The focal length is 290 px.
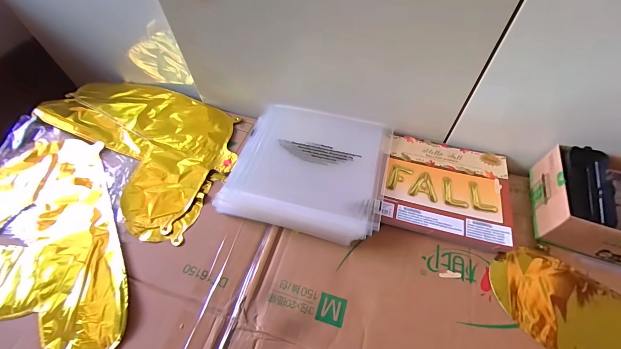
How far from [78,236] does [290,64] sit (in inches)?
18.13

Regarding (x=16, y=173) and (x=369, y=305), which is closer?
(x=369, y=305)

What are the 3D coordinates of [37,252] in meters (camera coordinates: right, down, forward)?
(-0.380, 0.108, 0.407)

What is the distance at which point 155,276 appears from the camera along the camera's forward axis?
1.283 feet

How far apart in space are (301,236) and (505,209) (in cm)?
29.0

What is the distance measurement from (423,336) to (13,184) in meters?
0.664

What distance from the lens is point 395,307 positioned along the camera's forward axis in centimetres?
36.6

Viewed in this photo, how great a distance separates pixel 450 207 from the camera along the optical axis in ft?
1.376

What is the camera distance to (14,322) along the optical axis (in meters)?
0.365

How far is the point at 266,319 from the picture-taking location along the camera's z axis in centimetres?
35.9

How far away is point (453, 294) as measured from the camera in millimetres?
374

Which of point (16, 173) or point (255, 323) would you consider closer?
point (255, 323)

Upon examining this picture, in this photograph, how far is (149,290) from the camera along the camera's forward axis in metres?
0.381

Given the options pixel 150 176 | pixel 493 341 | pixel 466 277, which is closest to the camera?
pixel 493 341

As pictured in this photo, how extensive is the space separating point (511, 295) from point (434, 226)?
121 millimetres

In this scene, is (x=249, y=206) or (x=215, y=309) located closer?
(x=215, y=309)

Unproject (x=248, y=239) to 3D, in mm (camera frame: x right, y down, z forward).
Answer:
(-89, 93, 421)

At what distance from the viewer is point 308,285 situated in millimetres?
381

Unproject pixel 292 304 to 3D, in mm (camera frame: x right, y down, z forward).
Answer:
(-23, 163, 367)

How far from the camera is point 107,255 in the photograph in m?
0.404

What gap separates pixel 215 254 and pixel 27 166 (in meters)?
0.372

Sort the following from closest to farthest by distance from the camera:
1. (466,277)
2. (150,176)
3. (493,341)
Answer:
(493,341) → (466,277) → (150,176)

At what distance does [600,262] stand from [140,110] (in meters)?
0.784
